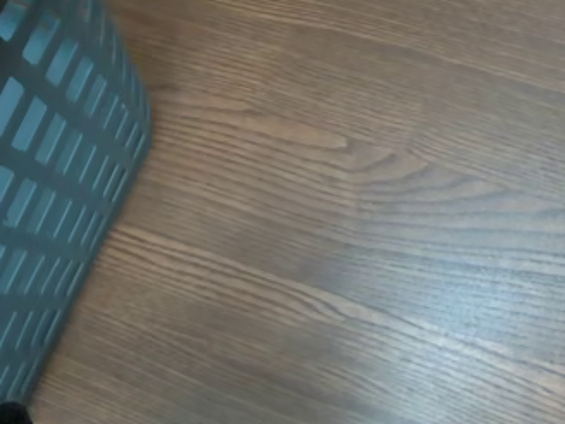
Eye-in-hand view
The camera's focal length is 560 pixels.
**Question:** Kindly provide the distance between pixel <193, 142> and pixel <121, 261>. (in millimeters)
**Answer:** 112 mm

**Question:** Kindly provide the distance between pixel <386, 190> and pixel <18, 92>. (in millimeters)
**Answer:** 273 mm

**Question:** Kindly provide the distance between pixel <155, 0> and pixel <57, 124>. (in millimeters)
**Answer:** 242 mm

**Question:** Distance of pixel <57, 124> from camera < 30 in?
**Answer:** yes

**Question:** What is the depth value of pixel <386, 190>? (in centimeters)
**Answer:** 44.3 cm

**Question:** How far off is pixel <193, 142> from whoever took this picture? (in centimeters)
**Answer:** 46.9 cm

